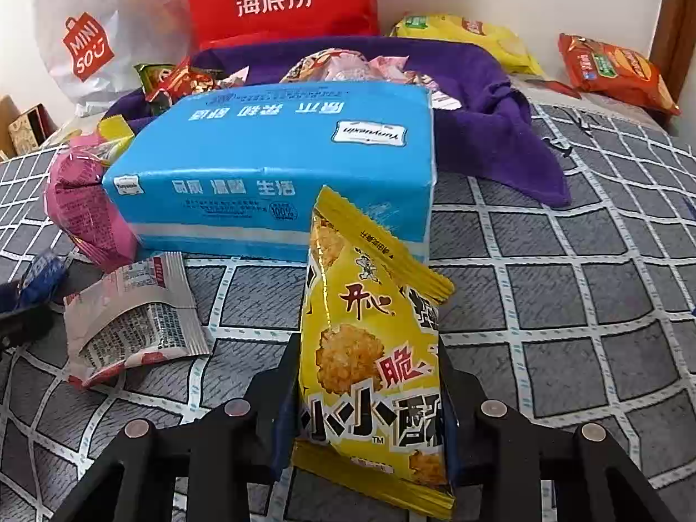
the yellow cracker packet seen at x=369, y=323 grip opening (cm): 3.7
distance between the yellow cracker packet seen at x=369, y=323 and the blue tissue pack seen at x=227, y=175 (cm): 7.8
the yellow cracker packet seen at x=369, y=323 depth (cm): 8.8
